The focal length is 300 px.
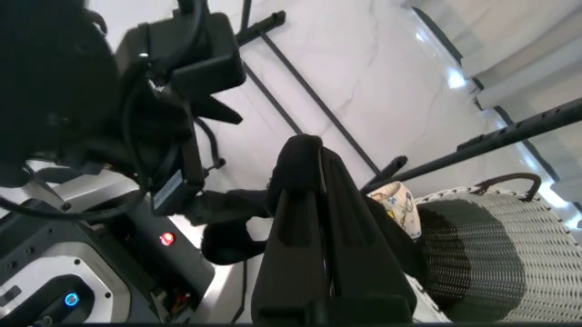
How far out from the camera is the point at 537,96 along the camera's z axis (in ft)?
3.728

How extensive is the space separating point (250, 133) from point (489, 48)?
101.6cm

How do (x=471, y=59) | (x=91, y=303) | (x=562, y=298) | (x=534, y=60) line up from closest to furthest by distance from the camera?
(x=91, y=303), (x=562, y=298), (x=534, y=60), (x=471, y=59)

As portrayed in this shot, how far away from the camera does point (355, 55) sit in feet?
3.919

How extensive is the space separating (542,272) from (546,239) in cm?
10.1

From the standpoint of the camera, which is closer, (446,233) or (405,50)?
(446,233)

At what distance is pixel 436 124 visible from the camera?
47.44 inches

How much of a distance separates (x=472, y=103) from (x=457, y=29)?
0.322 meters

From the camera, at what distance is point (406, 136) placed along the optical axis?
45.52 inches

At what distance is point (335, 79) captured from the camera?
1143 mm

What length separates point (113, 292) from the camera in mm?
389

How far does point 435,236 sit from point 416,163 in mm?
292

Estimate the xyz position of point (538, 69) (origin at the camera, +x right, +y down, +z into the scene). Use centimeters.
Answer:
(88.4, -33.4, 102.9)

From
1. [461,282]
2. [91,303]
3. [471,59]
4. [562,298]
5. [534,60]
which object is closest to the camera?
[91,303]

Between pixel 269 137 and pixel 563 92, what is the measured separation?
3.576ft

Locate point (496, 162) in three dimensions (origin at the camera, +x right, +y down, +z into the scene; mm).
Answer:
(874, -7, 1232)

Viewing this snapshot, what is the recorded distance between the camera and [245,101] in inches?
40.43

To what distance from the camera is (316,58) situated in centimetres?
114.7

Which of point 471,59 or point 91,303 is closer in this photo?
point 91,303

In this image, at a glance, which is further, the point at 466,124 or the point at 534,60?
the point at 466,124

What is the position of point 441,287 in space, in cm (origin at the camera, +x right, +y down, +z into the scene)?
(48.3, 39.1, 92.5)

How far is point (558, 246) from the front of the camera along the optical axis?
685 mm

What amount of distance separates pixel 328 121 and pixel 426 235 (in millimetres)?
519
